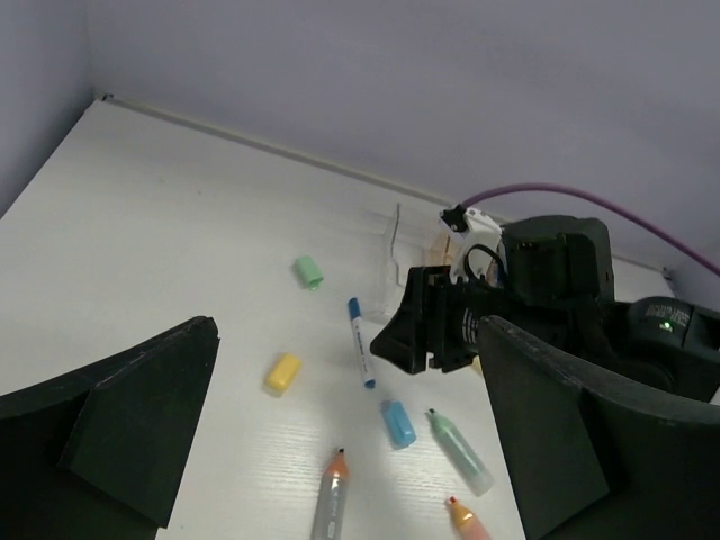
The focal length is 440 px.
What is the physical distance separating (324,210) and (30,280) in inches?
14.62

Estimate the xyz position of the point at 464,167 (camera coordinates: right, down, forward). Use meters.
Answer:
(0.179, -0.194, 0.779)

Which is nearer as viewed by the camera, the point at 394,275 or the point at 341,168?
the point at 394,275

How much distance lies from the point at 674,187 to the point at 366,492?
2.560 feet

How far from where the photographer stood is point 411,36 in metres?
0.615

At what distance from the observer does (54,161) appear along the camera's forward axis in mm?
541

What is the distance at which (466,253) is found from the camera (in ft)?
1.287

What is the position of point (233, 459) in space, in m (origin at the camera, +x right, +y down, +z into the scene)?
(-0.121, 0.170, 0.407)

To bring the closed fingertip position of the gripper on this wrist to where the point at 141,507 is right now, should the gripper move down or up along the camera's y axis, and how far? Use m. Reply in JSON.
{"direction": "down", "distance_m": 0.037}

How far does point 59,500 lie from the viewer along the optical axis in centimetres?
7.5

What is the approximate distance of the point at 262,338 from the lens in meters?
0.495

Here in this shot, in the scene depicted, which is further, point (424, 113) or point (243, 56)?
point (424, 113)

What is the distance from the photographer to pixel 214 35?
61.8 cm

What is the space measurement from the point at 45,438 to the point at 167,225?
517mm

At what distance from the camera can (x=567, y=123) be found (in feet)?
2.335

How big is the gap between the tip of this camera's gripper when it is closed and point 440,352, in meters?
0.261

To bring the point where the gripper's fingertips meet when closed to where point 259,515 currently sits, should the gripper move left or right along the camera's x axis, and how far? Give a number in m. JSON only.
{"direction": "left", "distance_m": 0.086}

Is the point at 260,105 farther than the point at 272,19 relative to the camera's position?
Yes

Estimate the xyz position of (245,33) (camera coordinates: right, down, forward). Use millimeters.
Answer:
(-165, -342, 615)

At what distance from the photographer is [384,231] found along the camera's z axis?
68.7 cm

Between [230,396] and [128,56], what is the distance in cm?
53.0

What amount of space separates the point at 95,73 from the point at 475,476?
76.7cm

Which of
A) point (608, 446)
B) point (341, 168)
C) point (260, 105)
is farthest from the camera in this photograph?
point (341, 168)

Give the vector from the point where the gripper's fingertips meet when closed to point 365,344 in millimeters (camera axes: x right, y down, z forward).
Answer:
(8, 67, 389)

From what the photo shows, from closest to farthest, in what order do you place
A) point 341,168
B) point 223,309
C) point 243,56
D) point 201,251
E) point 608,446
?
point 608,446 → point 223,309 → point 201,251 → point 243,56 → point 341,168

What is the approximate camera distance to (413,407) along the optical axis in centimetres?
51.0

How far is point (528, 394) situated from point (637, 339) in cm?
23.9
